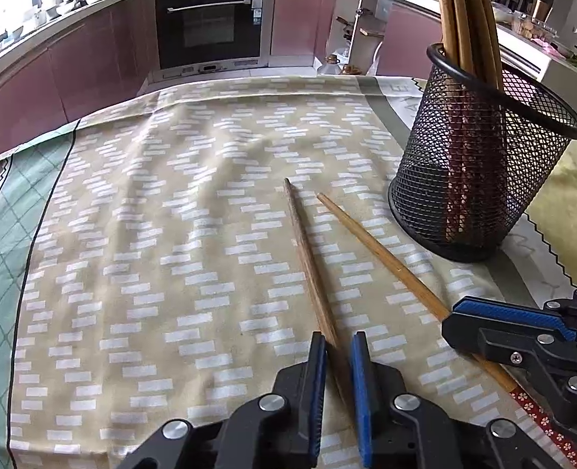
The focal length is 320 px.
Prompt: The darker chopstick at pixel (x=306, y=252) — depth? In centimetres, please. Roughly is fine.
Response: It's roughly 16 centimetres from the lens.

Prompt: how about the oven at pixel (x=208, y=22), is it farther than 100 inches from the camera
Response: no

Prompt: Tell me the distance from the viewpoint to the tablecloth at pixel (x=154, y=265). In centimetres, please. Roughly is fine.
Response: Depth: 15 centimetres.

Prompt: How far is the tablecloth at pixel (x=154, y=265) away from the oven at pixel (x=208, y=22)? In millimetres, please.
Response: Just about 2337 millimetres.

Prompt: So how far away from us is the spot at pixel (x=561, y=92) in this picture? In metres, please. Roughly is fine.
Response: Looks like 0.50 metres.

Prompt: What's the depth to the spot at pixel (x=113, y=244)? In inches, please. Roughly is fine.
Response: Roughly 6 inches.

